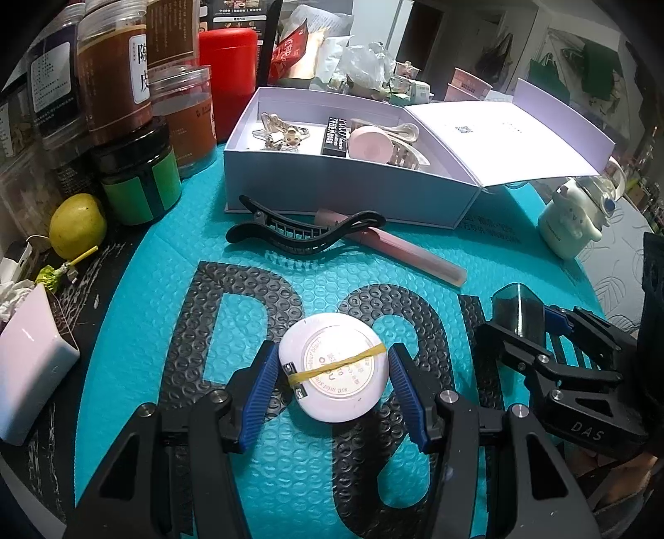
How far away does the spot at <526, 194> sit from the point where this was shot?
It's 397 mm away.
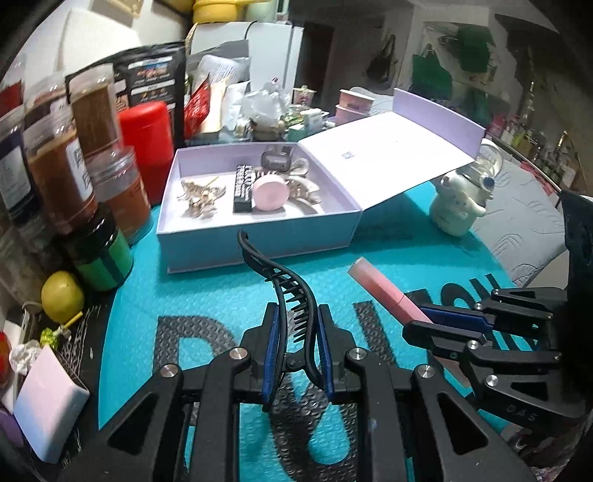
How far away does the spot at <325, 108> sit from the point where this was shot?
It's 3126 mm away.
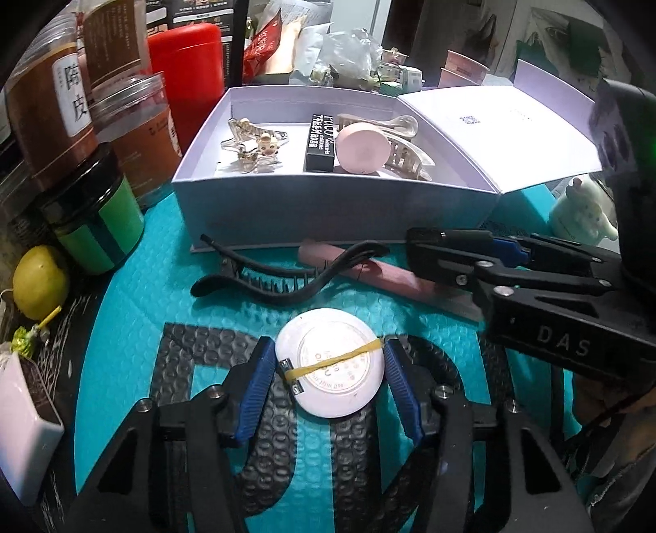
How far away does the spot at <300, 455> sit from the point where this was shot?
It's 97 mm away.
